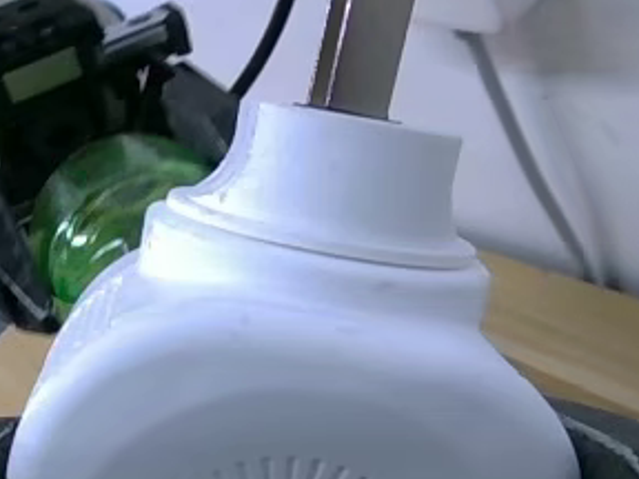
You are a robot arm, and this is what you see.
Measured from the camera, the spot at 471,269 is 9cm away.
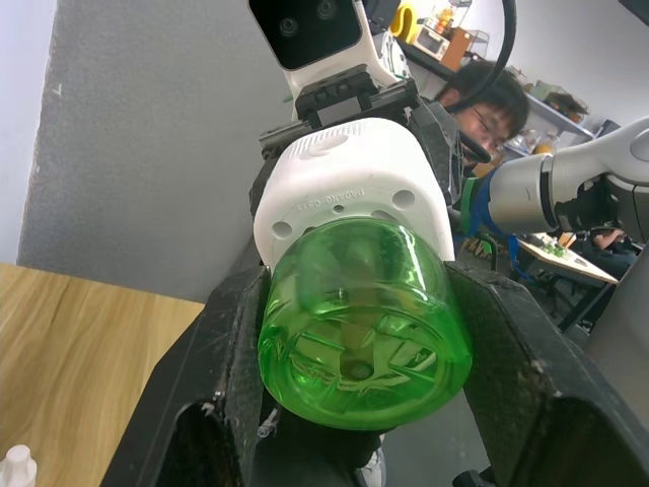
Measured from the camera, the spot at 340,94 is 18cm away.
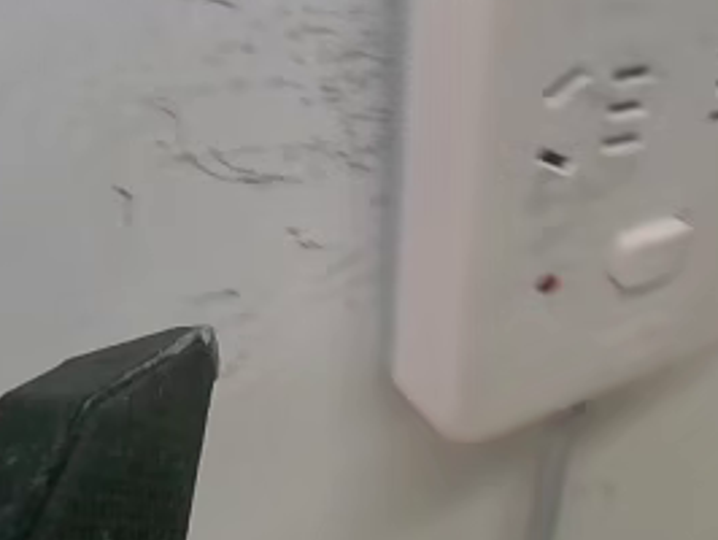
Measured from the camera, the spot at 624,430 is 26cm away.
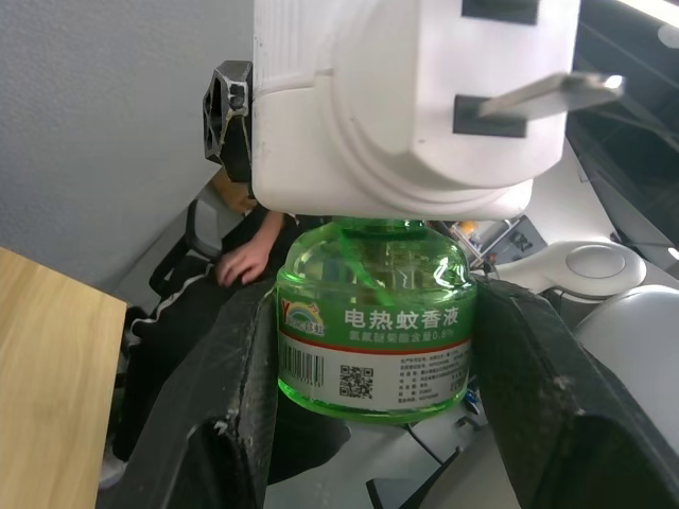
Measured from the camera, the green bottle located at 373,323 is 8cm away.
